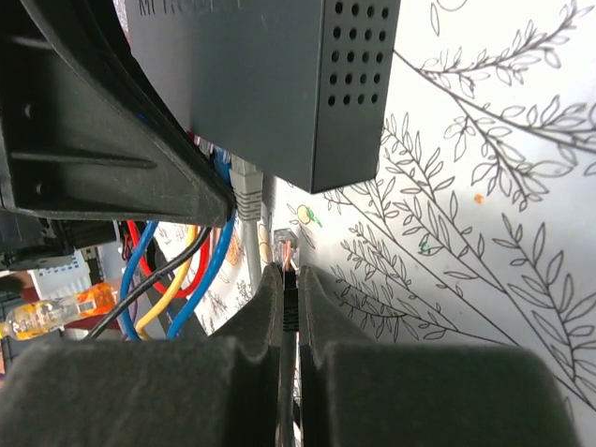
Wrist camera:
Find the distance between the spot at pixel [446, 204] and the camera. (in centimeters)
9.4 cm or so.
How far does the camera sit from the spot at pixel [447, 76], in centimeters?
Looks like 8.6 cm.
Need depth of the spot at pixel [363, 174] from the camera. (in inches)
Close to 4.2 in.
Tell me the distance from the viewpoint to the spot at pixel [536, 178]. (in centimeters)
7.6 cm or so.
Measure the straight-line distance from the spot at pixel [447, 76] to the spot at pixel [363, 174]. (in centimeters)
approx 3.4 cm
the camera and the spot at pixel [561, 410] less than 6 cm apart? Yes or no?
Yes
